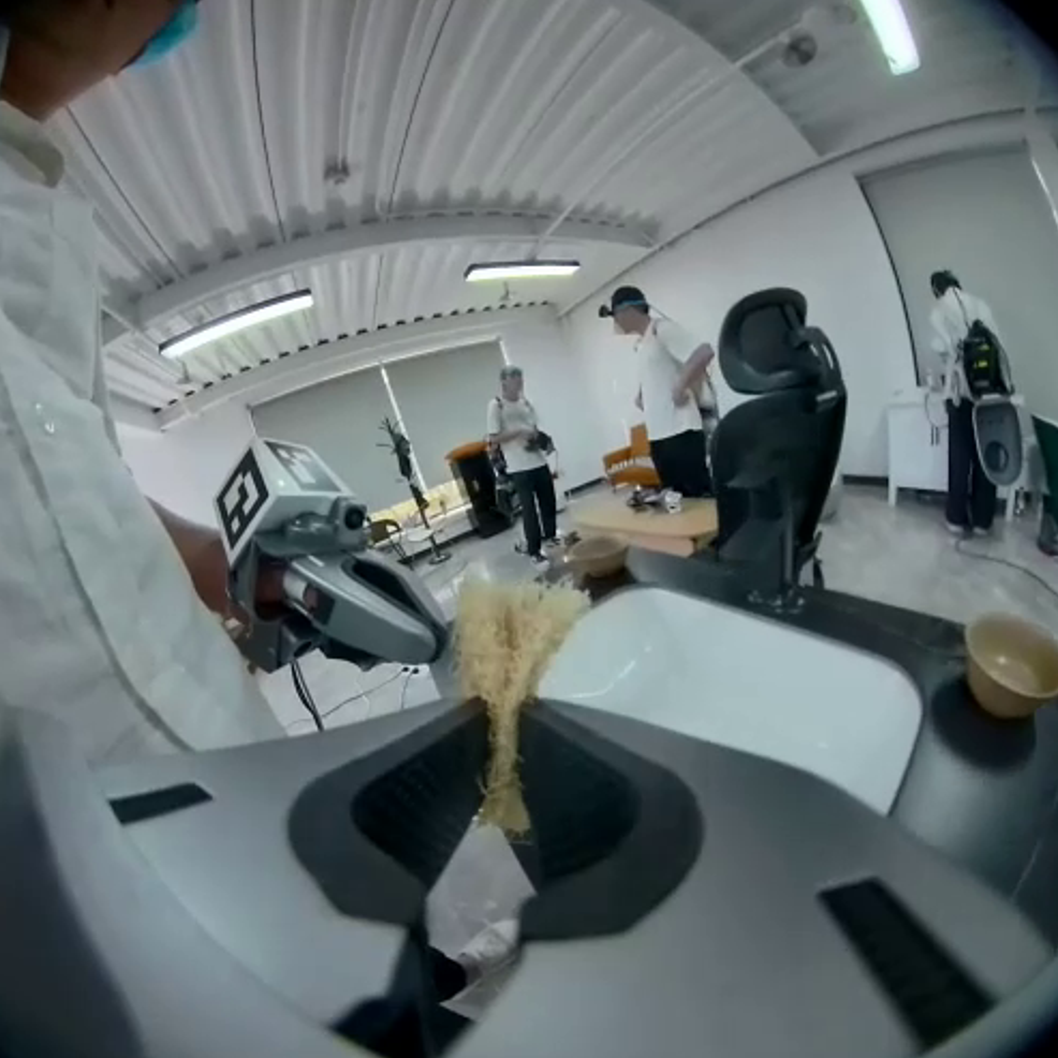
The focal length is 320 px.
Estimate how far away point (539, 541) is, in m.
2.91
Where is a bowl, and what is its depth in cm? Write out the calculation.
Pixel: (597, 556)
Edge pixels: (567, 556), (625, 556)
Size in the image = 625 - 567 = 58 px
True size ~ 11.4 cm
Depth = focal length * true size / size in the image = 320 * 11.4 / 58 = 62.9 cm
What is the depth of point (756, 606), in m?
0.36
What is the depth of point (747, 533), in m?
0.31
